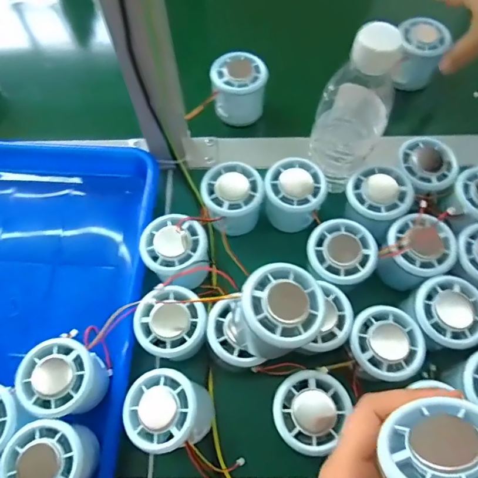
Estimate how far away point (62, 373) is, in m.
0.31
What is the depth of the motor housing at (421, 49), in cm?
48.8
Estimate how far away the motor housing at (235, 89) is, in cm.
46.6
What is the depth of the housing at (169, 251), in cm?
39.2
